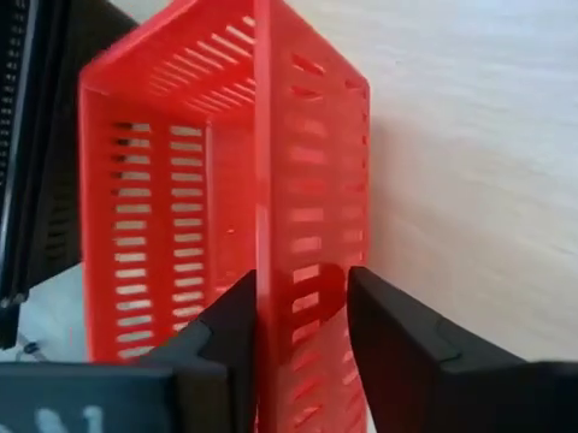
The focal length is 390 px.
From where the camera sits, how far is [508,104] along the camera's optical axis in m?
0.132

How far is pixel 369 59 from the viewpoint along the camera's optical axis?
0.501 feet

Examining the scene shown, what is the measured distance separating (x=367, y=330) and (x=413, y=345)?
22 mm

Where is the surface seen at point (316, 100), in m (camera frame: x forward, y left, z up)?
(0.100, -0.007, 0.030)

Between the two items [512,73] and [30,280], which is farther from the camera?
[30,280]

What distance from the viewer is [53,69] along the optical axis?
148 millimetres

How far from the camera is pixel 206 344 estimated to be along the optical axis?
6.2 cm

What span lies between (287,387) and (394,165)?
9.7cm

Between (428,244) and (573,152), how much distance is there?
0.054 meters

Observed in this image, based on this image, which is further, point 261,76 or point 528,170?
point 528,170

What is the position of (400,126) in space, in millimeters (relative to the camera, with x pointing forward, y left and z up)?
(150, -42, 34)

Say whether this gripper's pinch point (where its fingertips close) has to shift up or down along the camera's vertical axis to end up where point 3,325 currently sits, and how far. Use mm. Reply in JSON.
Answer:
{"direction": "down", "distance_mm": 141}

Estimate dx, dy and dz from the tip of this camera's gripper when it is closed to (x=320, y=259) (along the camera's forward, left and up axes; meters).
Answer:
(-0.008, -0.004, 0.008)

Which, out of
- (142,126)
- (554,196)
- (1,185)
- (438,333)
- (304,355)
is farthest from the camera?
(1,185)

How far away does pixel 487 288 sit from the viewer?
141 mm

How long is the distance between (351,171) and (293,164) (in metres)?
0.034

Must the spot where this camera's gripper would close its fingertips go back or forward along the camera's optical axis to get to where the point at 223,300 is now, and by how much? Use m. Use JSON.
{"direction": "back", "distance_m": 0.029}

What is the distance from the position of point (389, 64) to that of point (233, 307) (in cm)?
11.5

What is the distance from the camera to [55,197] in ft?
0.574

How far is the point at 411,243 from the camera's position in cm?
15.3

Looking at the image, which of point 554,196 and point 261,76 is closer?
point 261,76

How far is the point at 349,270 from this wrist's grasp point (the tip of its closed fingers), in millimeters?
17

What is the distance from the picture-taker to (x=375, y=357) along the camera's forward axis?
3.43 inches

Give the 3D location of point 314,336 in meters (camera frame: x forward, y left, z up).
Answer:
(0.099, -0.006, -0.030)

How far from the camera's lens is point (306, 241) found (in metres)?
0.096

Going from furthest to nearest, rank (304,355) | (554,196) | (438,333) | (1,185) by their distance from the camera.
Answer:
(1,185) → (554,196) → (304,355) → (438,333)

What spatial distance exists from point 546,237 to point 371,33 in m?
0.096
